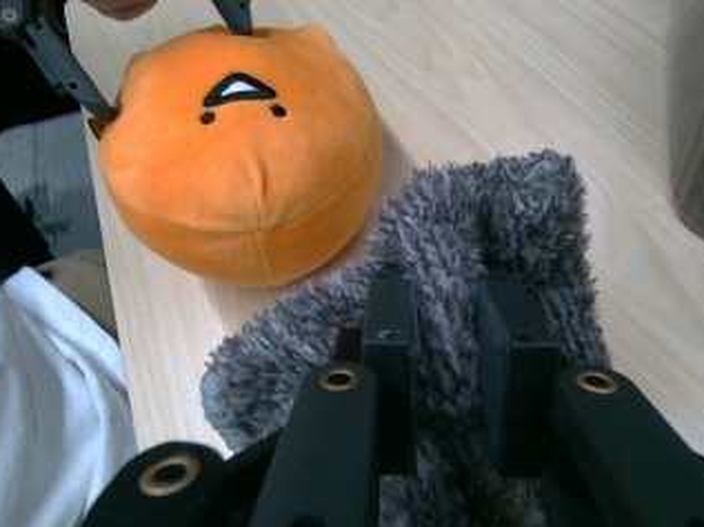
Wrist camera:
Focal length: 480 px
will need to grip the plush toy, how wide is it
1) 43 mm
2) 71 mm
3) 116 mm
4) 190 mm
3
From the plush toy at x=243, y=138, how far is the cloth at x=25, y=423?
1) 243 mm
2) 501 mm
1
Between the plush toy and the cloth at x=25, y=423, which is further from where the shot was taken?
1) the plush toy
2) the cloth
2
